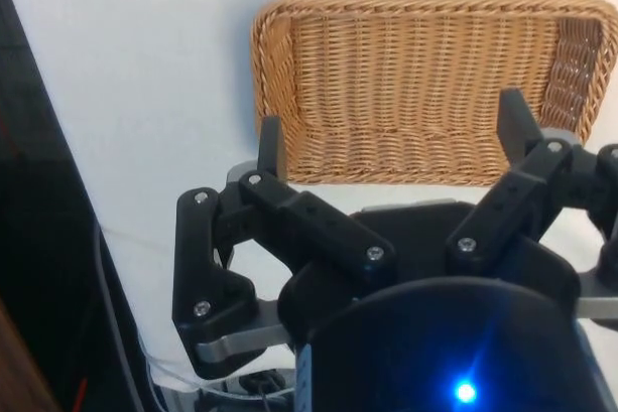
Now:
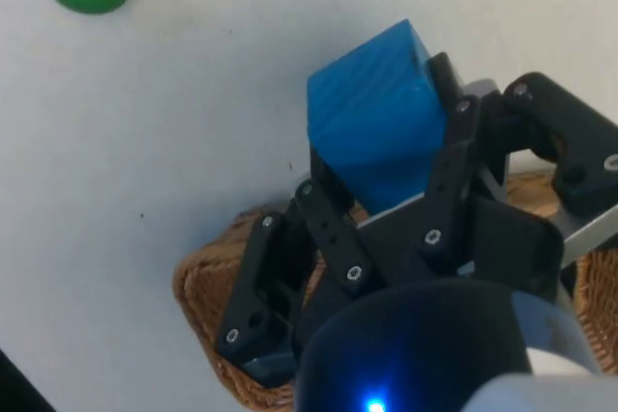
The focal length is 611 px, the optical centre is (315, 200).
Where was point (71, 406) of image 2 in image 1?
[100, 178]
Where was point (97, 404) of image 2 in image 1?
[124, 179]
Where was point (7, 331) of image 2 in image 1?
[69, 89]
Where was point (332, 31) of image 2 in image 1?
out of view
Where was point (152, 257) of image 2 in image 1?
[215, 30]
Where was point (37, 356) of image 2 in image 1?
[88, 119]
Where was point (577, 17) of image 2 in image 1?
out of view
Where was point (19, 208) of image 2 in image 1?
out of view
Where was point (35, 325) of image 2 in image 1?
[96, 86]
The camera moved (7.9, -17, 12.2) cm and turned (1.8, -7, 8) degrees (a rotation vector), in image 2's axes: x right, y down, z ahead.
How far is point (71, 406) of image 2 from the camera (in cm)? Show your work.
Same point in image 1: (100, 178)
Lens distortion: small
Without the rotation = (100, 178) rotated by (-1.8, 7, -8) degrees = (181, 222)
Disparity in y = 222 - 406 = -184 px
Pixels from centre = 222 - 200 = 22 px
Depth = (focal length * move down - pixels from centre * move ahead) / disparity = (611 * (-17) - 22 * 12.2) / (-184) = (-10387 - 268.4) / (-184) = -10655.4 / (-184) = 57.9 cm
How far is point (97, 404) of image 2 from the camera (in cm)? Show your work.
Same point in image 1: (124, 179)
Lens distortion: small
Without the rotation = (124, 179) rotated by (-1.8, 7, -8) degrees = (203, 219)
Disparity in y = 219 - 404 = -185 px
Pixels from centre = 219 - 200 = 19 px
Depth = (focal length * move down - pixels from centre * move ahead) / disparity = (611 * (-17) - 19 * 12.2) / (-185) = (-10387 - 231.8) / (-185) = -10618.8 / (-185) = 57.4 cm
